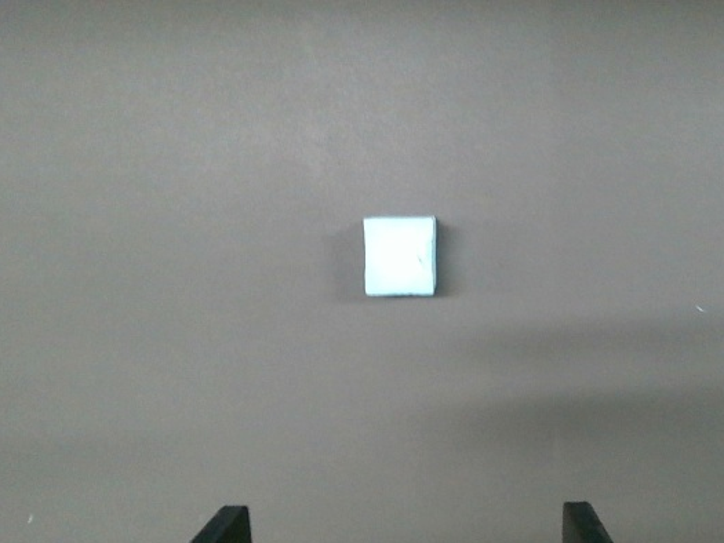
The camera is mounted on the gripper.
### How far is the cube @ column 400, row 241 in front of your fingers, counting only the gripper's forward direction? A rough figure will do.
Approx. 0.32 meters.

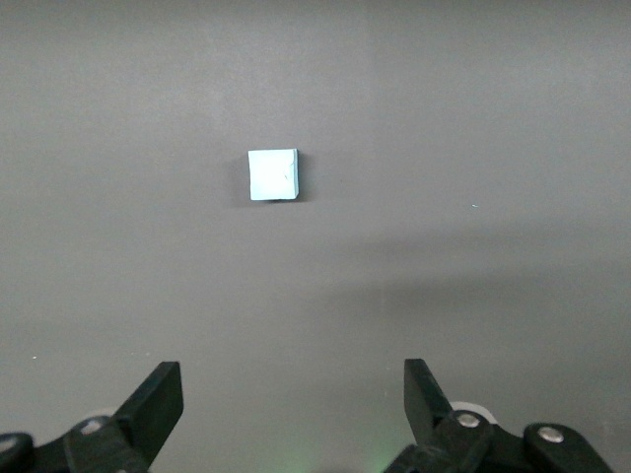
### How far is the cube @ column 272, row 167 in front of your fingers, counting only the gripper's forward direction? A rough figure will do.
Approx. 0.36 meters.

